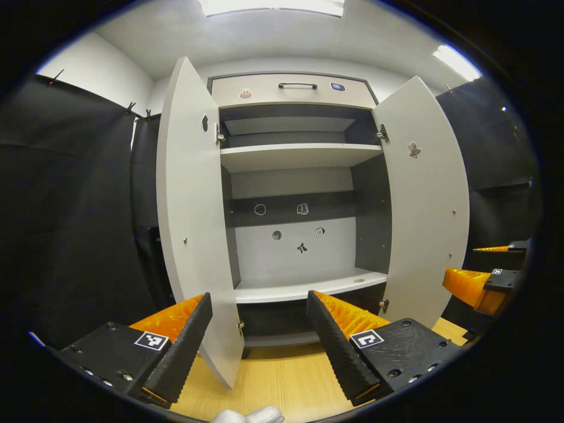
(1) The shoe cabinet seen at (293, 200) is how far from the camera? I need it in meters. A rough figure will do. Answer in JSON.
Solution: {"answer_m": 0.65}
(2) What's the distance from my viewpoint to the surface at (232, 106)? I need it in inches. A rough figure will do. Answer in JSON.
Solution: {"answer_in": 14}
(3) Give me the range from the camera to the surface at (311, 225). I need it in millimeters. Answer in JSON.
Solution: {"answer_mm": 660}
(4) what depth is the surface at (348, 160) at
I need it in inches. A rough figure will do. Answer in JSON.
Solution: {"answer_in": 21}
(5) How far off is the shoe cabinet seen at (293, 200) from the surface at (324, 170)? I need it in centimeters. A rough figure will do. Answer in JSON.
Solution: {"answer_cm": 17}
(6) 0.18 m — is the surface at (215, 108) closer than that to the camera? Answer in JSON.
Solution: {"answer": false}
